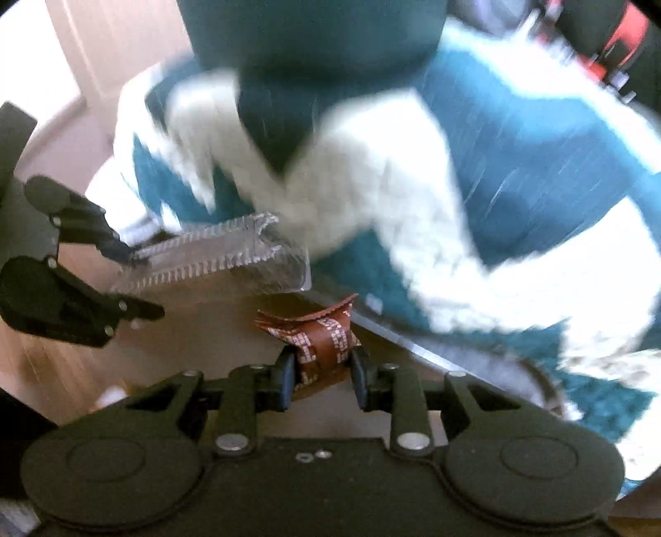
* **distance camera to the surface at (519, 319):** 0.194 m
* **distance camera to the surface at (318, 335):** 0.134 m
* **distance camera to the surface at (429, 228):** 0.183 m
* **distance camera to the surface at (365, 268):** 0.253 m
* **distance camera to the surface at (357, 170):** 0.181 m
* **distance camera to the surface at (318, 406):** 0.441 m
